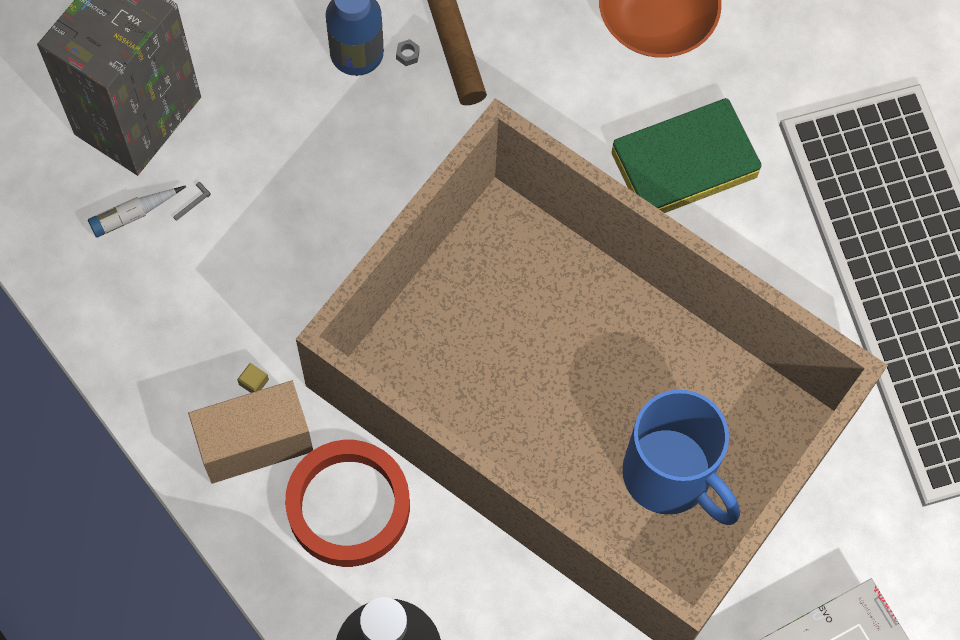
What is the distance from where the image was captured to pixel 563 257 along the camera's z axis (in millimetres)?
1682

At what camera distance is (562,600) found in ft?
5.199

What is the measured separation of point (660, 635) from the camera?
1.545 metres

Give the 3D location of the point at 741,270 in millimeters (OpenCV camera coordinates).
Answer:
(206, -39, 1555)

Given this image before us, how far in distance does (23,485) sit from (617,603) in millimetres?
1237

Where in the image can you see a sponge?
[687,157]

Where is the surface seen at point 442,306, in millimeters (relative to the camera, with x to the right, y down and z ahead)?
(-32, -11, 1665)

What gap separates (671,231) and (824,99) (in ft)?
0.863

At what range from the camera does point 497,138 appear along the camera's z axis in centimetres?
163.1

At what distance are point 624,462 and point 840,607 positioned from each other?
0.690 ft

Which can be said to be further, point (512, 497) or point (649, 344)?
point (649, 344)

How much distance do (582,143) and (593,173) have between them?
145 mm

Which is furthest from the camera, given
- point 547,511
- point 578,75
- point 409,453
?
point 578,75

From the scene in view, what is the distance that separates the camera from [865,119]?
171.5cm

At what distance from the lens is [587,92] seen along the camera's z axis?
1738 millimetres

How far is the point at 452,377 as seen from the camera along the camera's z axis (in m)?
1.644

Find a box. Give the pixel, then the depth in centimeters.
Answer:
[122,75], 155.7 centimeters

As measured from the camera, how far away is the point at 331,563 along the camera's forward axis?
158.6 centimetres

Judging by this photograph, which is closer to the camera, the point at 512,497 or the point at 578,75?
the point at 512,497
